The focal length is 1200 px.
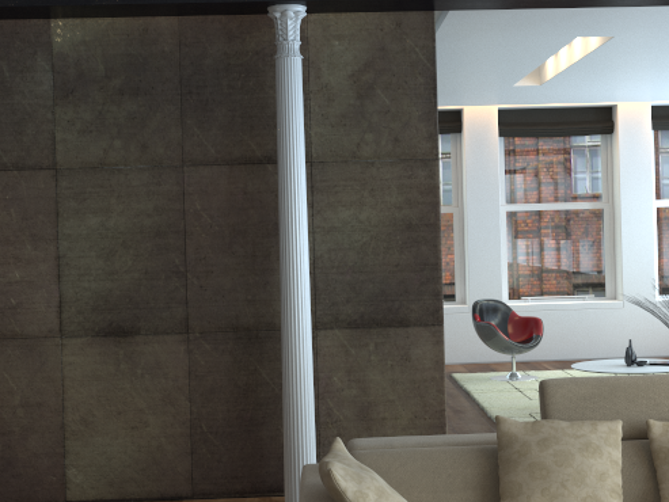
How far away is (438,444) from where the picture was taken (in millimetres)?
4973

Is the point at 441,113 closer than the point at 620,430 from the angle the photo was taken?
No

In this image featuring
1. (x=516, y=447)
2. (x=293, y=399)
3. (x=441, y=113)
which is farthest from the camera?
(x=441, y=113)

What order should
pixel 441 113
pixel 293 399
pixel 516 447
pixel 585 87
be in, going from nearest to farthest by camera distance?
1. pixel 516 447
2. pixel 293 399
3. pixel 585 87
4. pixel 441 113

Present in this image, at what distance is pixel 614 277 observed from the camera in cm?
1442

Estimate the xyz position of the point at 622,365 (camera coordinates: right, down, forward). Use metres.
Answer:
(2.39, 0.95, 9.93)

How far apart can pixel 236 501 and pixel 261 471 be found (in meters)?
0.23

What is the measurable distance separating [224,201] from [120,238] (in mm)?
660

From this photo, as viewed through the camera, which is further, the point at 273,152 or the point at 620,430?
the point at 273,152

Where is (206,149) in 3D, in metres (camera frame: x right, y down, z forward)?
(-0.76, -0.61, 7.23)

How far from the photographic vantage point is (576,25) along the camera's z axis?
844 centimetres

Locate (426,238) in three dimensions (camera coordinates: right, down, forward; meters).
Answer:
(0.56, -0.08, 7.26)

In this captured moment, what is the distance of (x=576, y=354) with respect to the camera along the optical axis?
14094 millimetres

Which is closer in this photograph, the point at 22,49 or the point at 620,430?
the point at 620,430

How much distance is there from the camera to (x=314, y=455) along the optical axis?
7.01m

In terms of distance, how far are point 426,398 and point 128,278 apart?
6.34 feet

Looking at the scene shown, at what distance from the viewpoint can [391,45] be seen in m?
7.24

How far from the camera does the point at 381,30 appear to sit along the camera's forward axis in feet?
23.7

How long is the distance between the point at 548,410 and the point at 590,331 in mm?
9422

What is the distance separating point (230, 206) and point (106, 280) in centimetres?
86

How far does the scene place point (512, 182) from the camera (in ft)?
47.3

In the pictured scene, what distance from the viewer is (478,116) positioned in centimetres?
1404

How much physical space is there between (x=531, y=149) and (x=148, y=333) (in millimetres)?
8158
